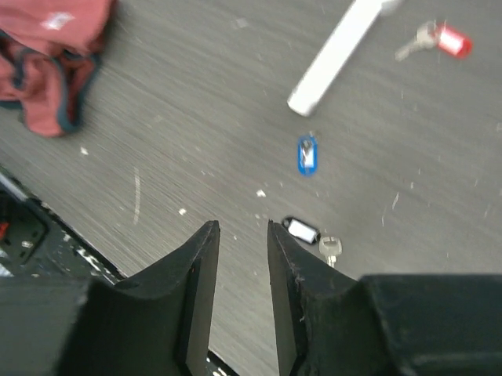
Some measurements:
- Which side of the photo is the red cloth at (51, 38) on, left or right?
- Left
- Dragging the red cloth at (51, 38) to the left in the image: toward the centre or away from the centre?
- Away from the centre
